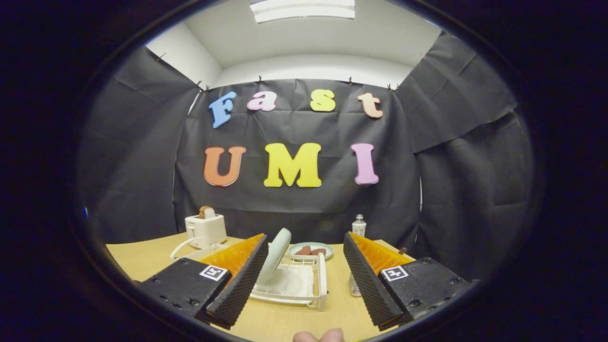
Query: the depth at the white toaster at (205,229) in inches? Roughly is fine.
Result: 20
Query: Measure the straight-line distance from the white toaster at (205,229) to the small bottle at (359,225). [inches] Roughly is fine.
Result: 26
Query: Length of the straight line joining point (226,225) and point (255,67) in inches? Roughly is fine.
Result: 75
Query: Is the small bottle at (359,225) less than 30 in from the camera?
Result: yes
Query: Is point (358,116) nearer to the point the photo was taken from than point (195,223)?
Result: no
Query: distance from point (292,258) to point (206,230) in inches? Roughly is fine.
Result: 15
